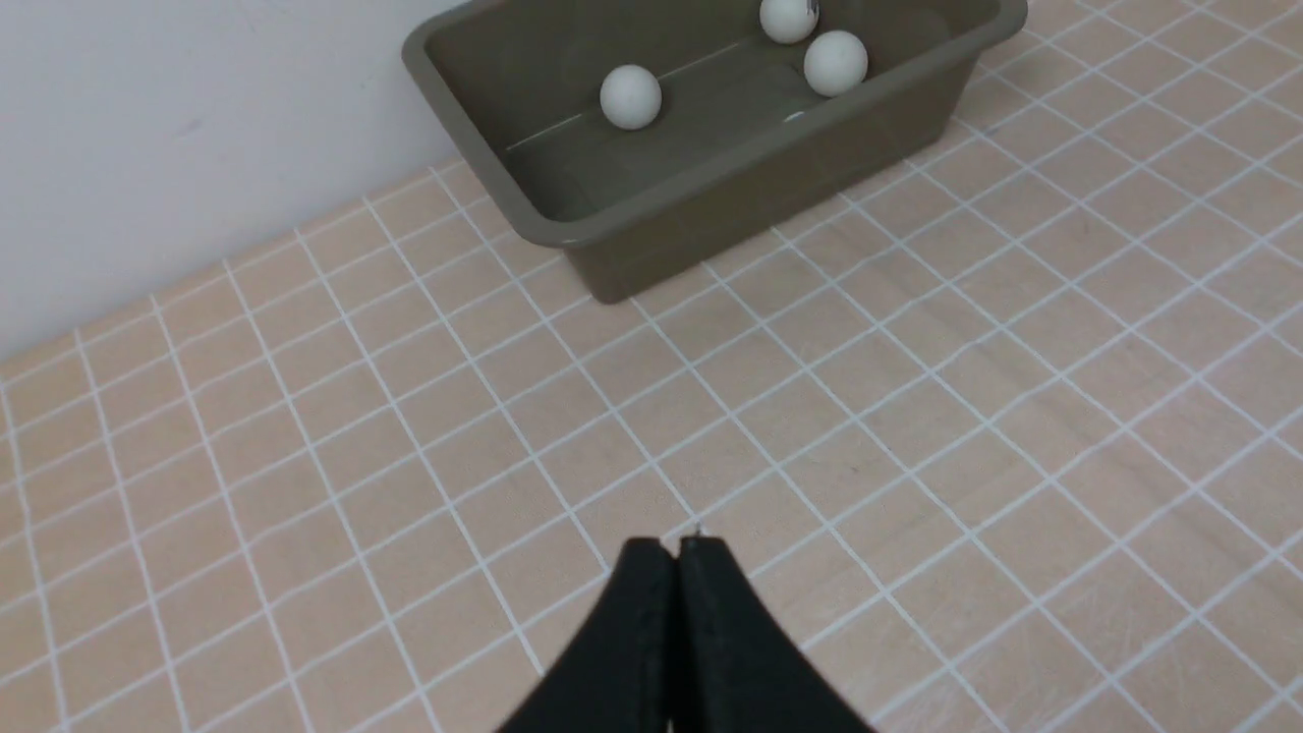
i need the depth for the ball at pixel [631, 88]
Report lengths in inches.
22.6 inches
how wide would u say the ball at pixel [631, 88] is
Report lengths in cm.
3.8 centimetres
